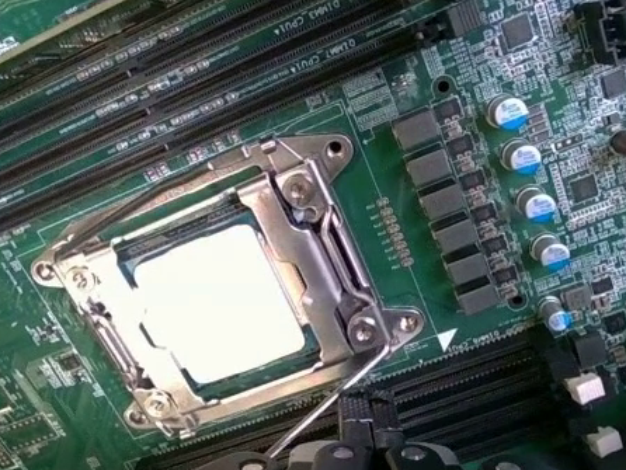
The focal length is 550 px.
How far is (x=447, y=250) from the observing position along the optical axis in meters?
0.148

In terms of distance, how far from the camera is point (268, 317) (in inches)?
6.15

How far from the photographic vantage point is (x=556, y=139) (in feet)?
0.470

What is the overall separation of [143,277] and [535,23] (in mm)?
122

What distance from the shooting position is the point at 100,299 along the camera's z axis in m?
0.160

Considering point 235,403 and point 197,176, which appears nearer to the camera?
point 197,176

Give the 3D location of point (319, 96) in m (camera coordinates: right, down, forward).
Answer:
(0.002, -0.036, 0.143)

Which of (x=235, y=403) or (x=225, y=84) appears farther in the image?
(x=235, y=403)

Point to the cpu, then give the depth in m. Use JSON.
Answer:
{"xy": [219, 309], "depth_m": 0.156}

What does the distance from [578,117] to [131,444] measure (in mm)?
170

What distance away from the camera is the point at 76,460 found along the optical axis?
0.189m

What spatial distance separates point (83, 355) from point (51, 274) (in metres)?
0.028

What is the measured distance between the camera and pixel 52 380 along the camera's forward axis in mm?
178

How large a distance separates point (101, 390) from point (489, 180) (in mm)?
136

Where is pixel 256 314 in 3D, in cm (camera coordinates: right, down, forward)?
(-1.6, 2.3, 15.6)

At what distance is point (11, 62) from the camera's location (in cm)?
11.8

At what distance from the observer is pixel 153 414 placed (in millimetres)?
171
